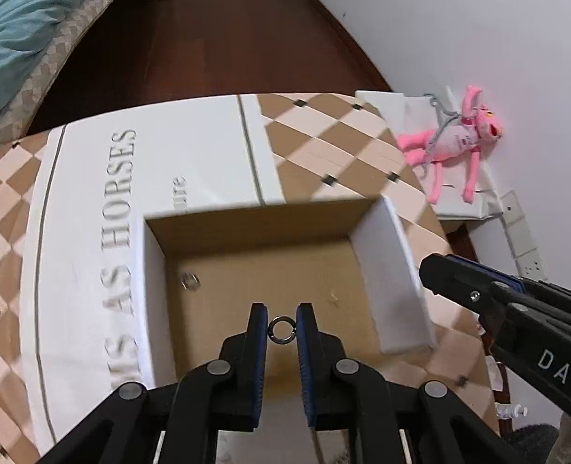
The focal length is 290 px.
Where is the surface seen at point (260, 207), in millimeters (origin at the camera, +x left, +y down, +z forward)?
(16, -16, 186)

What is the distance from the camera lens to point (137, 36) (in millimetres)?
1061

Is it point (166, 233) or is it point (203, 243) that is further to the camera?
point (203, 243)

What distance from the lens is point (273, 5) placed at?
4.651 ft

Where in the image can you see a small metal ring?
(278, 331)

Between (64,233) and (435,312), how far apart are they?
36.5 cm

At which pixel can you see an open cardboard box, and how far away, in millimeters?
(259, 260), 239 millimeters

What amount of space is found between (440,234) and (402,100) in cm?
63.8

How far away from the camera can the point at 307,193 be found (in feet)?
0.915

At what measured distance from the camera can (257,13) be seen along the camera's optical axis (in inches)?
52.02

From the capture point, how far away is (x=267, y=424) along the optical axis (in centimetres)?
18.4

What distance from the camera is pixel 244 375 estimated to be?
0.076m

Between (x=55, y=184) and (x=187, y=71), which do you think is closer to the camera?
(x=55, y=184)

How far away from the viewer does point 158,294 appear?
6.96 inches

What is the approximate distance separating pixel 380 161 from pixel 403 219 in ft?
0.252

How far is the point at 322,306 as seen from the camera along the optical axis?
0.763 ft

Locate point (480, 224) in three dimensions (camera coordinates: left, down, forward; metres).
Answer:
(-0.586, -0.026, 0.727)

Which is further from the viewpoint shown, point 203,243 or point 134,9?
point 134,9

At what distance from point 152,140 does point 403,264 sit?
0.874ft
